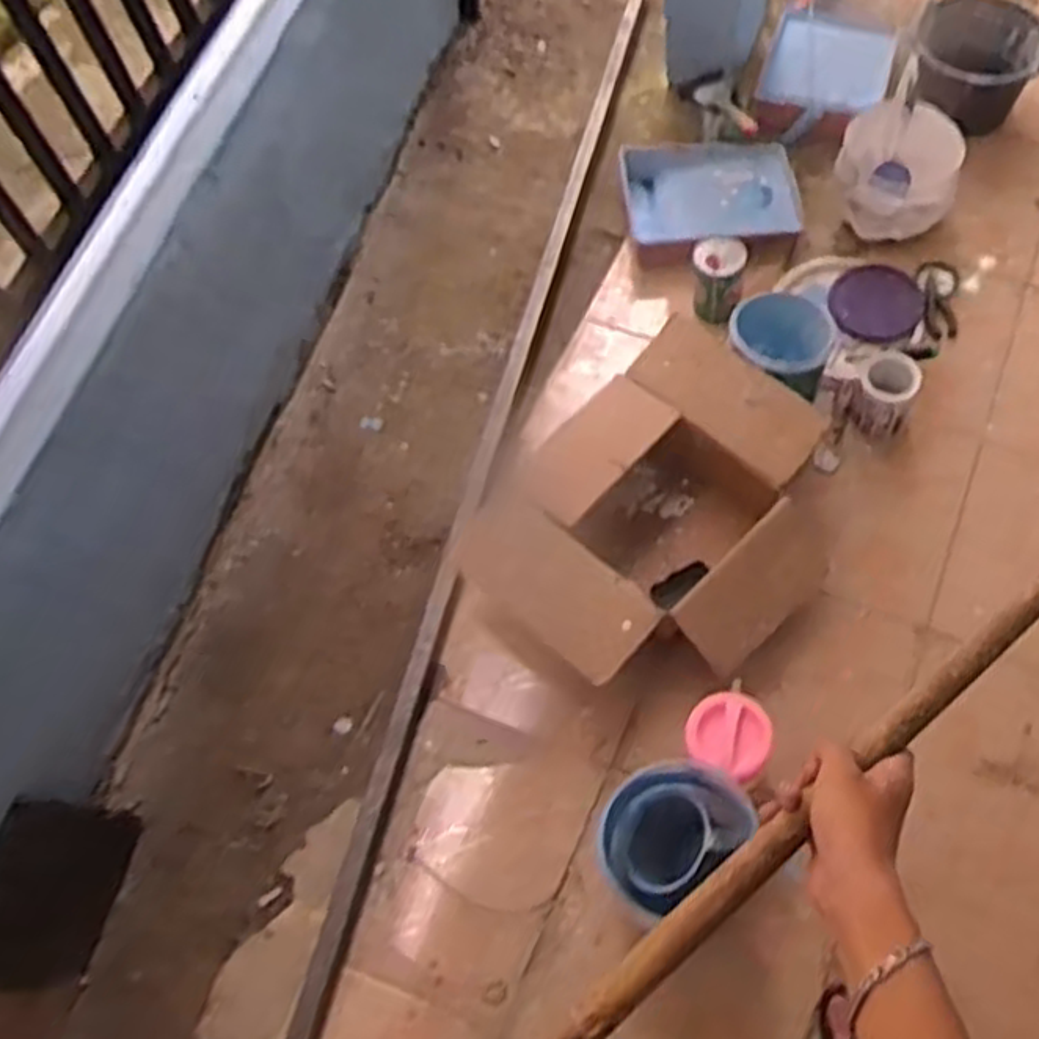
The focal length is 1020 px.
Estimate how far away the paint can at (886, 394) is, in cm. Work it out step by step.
Opposite edges: (886, 350), (886, 436)
Actual size ≈ 15.7 cm
Apparent size = 436 − 350 = 86 px
Depth = focal length × actual size / apparent size = 1020 × 15.7 / 86 = 186.2 cm
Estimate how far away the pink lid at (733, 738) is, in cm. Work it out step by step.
Opposite edges: (691, 711), (770, 755)
Actual size ≈ 13.2 cm
Apparent size = √((770 − 691)² + (755 − 711)²) = 90 px
Depth = focal length × actual size / apparent size = 1020 × 13.2 / 90 = 149.6 cm
